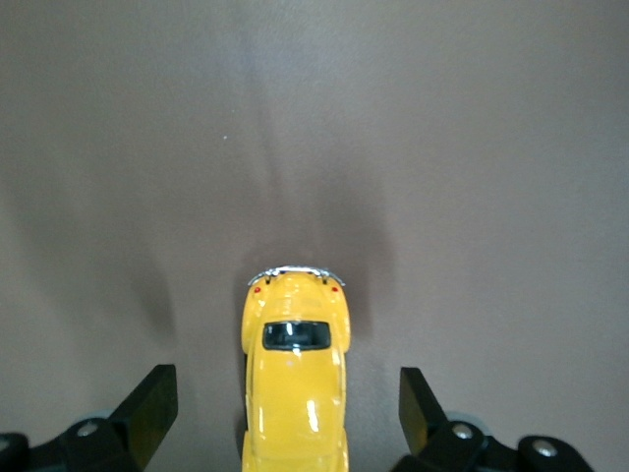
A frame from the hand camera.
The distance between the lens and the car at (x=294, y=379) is 14.2 centimetres.
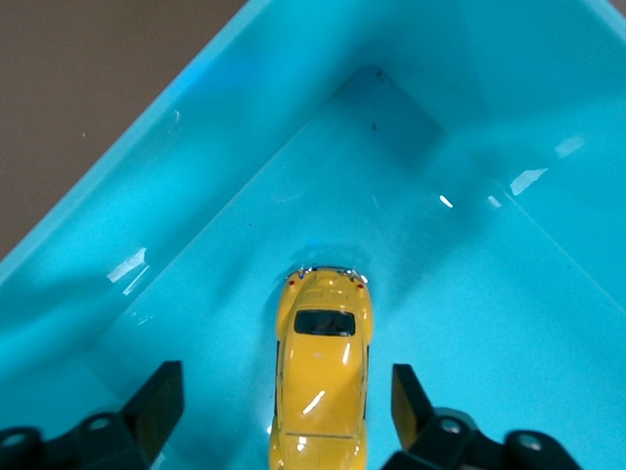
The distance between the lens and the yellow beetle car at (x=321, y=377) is 16.7 centimetres.
